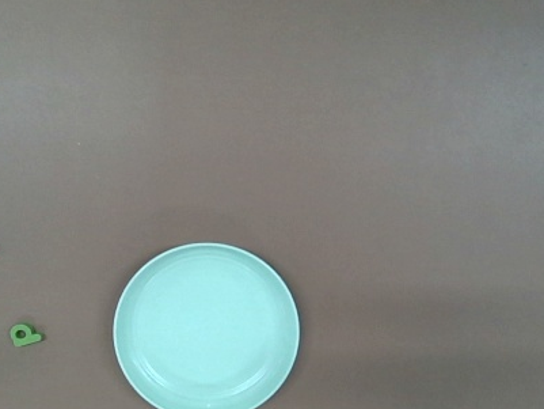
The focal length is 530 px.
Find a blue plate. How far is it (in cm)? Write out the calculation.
Position in the image: (208, 321)
Opposite edges: (114, 332), (299, 332)
Span in pixels = 299 - 114 = 185 px
Real span: about 19.8 cm
Distance = focal length * real span / span in pixels = 530 * 19.8 / 185 = 56.7 cm
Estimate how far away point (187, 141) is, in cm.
55.1
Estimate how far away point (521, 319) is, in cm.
58.6
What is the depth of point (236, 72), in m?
0.540
